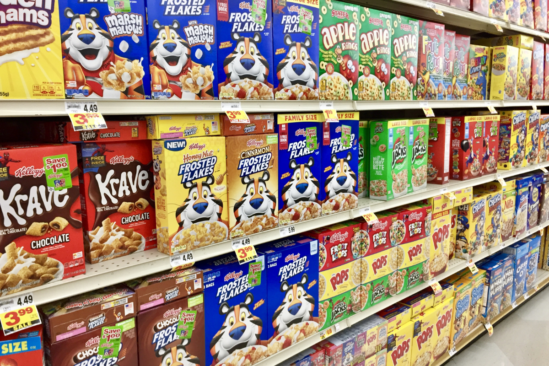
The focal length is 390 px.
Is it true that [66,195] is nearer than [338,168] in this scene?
Yes

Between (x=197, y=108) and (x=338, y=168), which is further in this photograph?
(x=338, y=168)

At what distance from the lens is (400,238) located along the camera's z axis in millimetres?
2119

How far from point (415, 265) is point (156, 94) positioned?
1733 millimetres

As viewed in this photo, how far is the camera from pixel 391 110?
2.97 meters

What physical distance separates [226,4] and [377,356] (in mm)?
1839

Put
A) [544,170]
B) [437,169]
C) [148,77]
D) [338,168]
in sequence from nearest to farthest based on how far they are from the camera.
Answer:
[148,77]
[338,168]
[437,169]
[544,170]

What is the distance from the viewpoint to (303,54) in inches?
61.9

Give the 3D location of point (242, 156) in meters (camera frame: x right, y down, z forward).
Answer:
(-0.12, -0.10, 1.44)

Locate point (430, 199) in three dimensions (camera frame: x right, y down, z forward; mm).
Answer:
(912, 95, 2279)

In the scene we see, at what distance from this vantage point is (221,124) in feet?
4.56

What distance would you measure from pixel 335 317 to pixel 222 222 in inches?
33.0

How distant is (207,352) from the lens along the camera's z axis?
4.64 feet

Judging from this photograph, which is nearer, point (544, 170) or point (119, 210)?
point (119, 210)

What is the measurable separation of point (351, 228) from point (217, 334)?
0.80 m

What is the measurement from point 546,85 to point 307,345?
3.03m

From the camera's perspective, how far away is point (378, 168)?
205 centimetres

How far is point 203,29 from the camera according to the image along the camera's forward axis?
4.18ft

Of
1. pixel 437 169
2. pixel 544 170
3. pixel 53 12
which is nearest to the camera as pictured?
pixel 53 12

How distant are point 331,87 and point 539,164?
8.39 feet

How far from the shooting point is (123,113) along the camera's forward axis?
1.13 metres

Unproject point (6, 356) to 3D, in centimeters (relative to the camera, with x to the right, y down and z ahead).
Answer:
(-67, 44, 98)

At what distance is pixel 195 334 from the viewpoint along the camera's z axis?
1.36 meters
